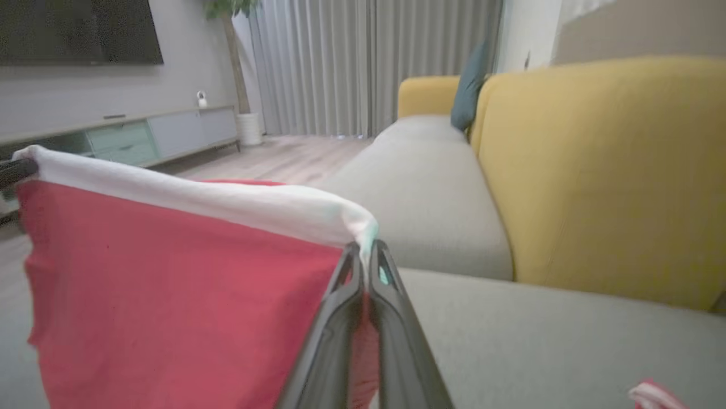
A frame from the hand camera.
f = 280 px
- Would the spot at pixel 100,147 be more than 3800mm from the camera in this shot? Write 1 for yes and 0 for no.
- 0
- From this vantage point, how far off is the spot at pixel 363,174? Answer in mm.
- I'd say 954mm.
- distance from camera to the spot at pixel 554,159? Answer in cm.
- I'd say 46.6cm.
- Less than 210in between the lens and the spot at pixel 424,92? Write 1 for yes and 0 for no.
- 1
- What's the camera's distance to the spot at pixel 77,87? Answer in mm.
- I'd say 1862mm.
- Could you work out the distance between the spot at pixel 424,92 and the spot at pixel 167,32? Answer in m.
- approx 2.406m
